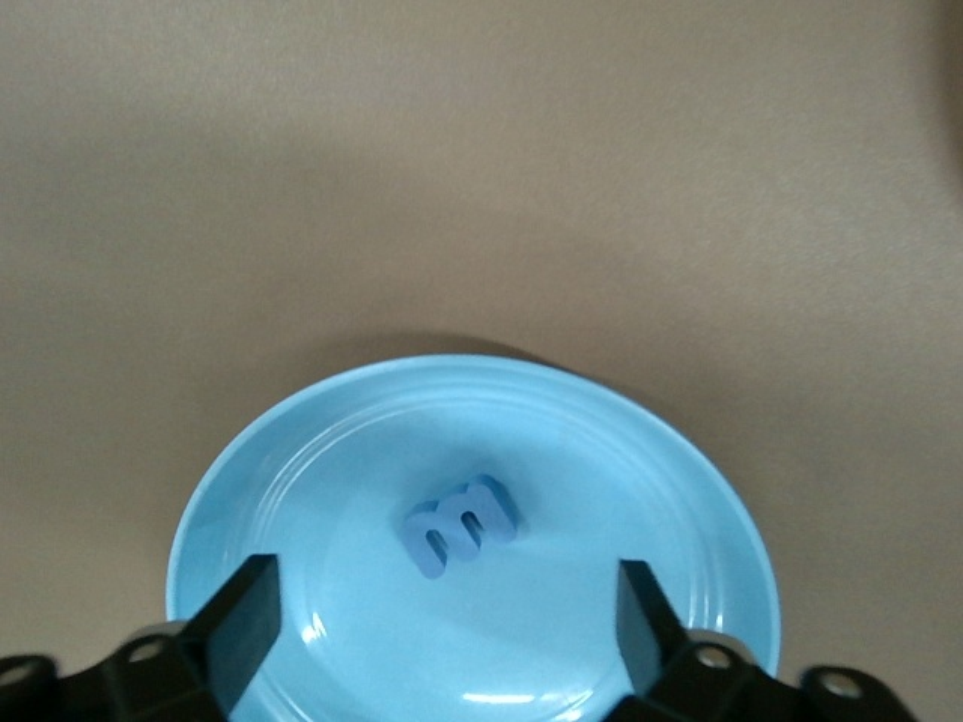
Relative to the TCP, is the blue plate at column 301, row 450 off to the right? Nope
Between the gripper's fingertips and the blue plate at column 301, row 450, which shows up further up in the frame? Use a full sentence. The blue plate at column 301, row 450 is further up in the frame.
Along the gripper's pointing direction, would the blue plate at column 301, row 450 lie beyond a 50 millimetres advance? Nope
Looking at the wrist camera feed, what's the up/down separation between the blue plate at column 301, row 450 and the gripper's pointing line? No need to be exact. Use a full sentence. From the hand camera's perspective, the blue plate at column 301, row 450 is offset from the gripper centerline by 34 millimetres up.
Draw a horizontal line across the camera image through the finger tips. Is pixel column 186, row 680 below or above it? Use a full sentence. In the camera image, pixel column 186, row 680 is below the finger tips.
